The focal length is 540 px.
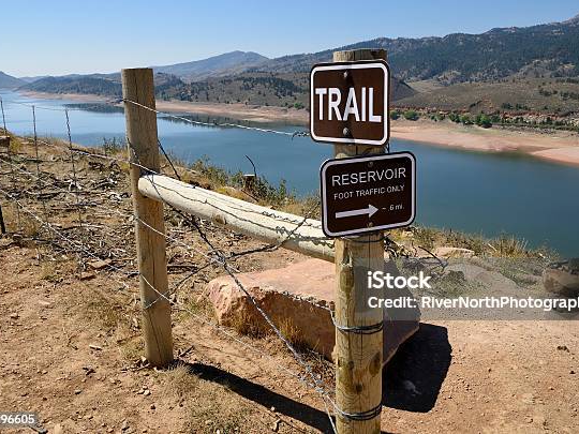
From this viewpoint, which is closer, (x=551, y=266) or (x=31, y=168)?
(x=551, y=266)

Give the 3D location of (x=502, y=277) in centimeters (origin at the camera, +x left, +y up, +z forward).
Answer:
(-254, -72, 640)

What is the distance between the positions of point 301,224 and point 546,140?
44834mm

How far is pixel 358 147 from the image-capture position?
1651 mm

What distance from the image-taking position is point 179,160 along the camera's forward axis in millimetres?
13620

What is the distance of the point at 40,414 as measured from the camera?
307 cm

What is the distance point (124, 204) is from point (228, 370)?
4.30 meters

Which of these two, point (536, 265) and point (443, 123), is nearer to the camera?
point (536, 265)

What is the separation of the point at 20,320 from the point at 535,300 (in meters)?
4.83

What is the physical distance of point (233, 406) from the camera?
318cm

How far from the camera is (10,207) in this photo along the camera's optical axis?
269 inches

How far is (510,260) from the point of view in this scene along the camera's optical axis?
23.9 feet

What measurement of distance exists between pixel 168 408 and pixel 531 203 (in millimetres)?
21516

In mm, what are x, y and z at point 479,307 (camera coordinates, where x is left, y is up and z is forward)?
(-1863, -882, 5259)

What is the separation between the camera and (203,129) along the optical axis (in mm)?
45872

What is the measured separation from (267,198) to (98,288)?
5308 mm

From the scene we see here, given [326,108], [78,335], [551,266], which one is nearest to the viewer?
[326,108]

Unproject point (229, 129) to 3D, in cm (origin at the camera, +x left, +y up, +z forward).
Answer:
(477, 705, 4334)

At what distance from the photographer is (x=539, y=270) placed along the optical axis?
6.94m

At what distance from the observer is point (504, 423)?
325 cm

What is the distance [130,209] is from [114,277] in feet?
7.26

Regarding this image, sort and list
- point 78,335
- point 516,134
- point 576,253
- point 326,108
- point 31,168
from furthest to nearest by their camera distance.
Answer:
point 516,134
point 576,253
point 31,168
point 78,335
point 326,108

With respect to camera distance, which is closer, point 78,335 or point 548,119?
point 78,335
